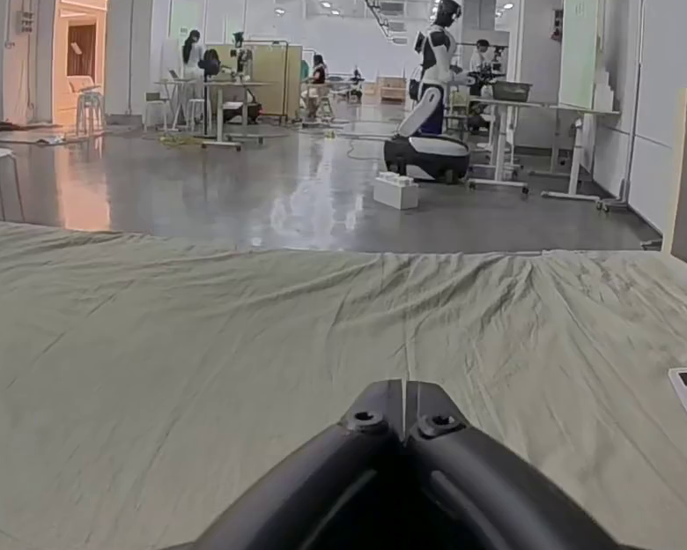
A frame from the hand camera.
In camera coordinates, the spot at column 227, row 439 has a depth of 19.6 in.
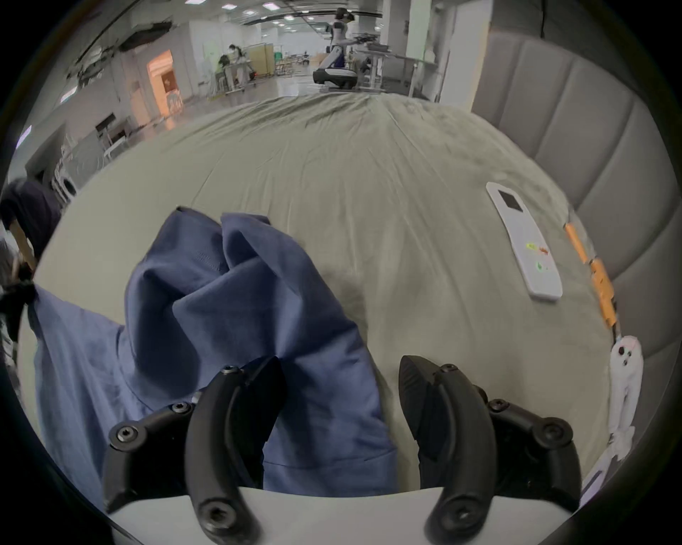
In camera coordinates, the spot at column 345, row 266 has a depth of 4.7 in.
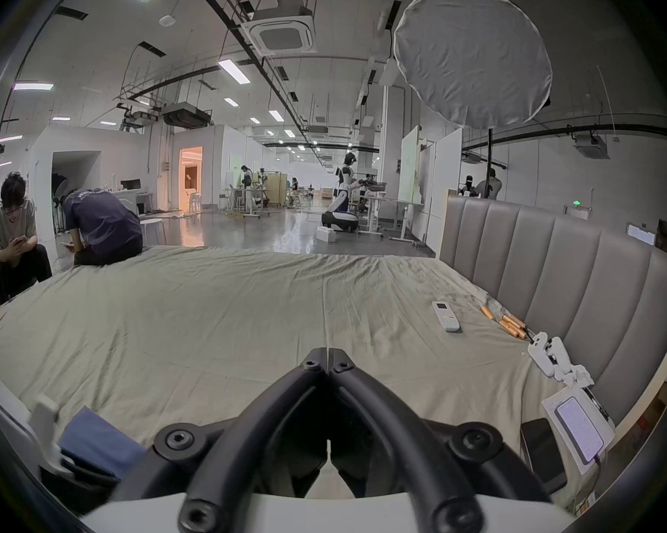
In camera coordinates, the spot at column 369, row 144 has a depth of 260.5 in.
